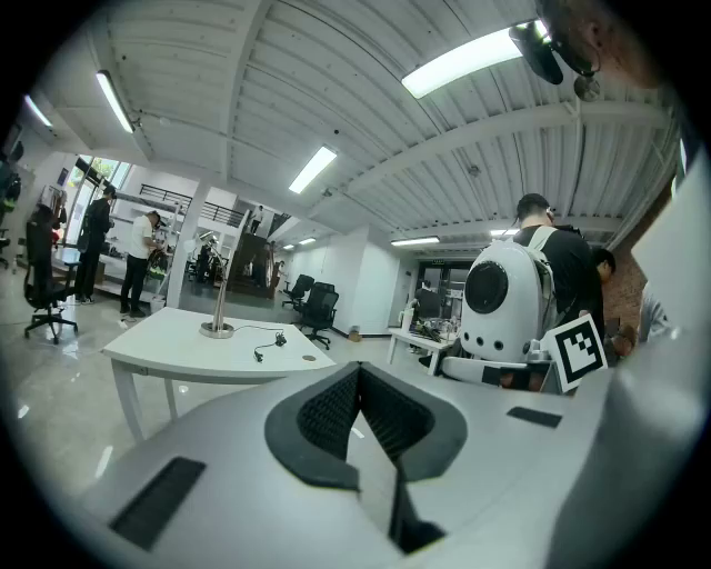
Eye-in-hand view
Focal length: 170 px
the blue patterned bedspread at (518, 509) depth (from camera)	not in frame
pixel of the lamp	(218, 306)
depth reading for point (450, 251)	437 centimeters
